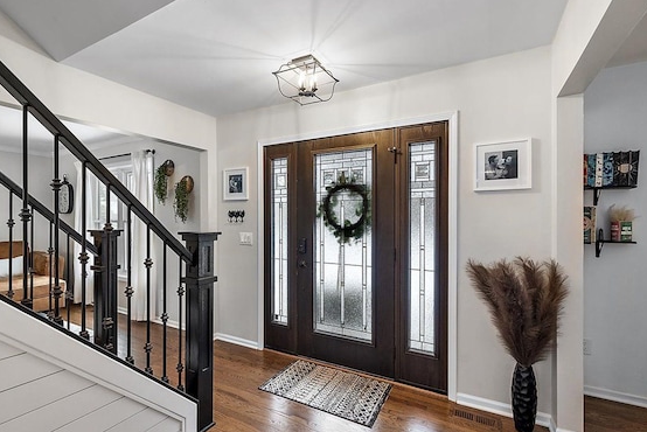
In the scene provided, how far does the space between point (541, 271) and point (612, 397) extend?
1.31 m

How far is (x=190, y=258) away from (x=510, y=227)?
2141mm

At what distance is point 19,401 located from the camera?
1241 millimetres

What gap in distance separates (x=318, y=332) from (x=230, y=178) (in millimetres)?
1839

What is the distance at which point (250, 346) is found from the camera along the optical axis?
3.54m

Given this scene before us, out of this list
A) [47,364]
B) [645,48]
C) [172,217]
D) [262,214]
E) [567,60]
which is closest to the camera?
[47,364]

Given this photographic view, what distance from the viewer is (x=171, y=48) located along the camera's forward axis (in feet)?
7.53

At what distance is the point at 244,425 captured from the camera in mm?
2194

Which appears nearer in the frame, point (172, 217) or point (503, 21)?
point (503, 21)

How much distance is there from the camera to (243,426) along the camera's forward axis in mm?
2182

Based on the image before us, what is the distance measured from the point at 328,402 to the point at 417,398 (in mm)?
678

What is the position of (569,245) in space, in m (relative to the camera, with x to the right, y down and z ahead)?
(1.48, 0.18, 2.15)

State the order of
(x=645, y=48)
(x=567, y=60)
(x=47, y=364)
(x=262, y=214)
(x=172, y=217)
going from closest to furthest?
(x=47, y=364), (x=567, y=60), (x=645, y=48), (x=262, y=214), (x=172, y=217)

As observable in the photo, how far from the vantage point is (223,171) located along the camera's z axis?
3.72 metres

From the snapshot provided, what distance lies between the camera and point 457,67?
2627 mm

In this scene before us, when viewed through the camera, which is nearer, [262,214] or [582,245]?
[582,245]

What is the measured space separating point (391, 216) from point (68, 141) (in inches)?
87.0

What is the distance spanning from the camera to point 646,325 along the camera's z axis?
254 centimetres

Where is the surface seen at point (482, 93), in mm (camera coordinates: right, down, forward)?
(1138, -874, 2545)

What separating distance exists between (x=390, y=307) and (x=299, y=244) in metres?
1.02

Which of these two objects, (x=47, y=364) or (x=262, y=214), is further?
(x=262, y=214)

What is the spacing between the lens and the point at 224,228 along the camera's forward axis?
147 inches

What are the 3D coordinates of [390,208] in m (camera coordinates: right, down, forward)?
(0.55, -0.06, 2.87)
